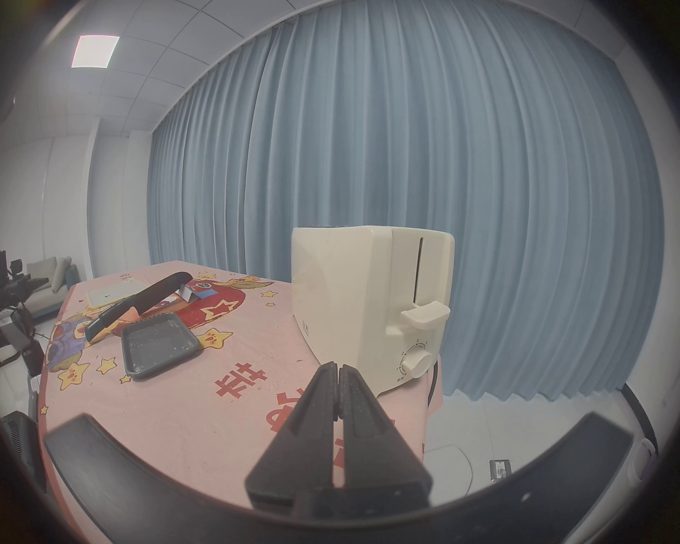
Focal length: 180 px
estimated depth of the spot at (501, 210): 24.9 in.
true distance the spot at (218, 318) to the spot at (276, 258): 35.1 in.
depth reading for the spot at (401, 325): 5.9 in.
distance from the spot at (246, 177) to the spot at (281, 344): 48.5 in.
depth to the spot at (276, 258): 45.3 in.
the spot at (501, 210) ↔ the spot at (408, 392) distance: 35.2 in.
the spot at (246, 177) depth: 42.2 in.
the spot at (281, 344) z distance from camera: 9.5 in.
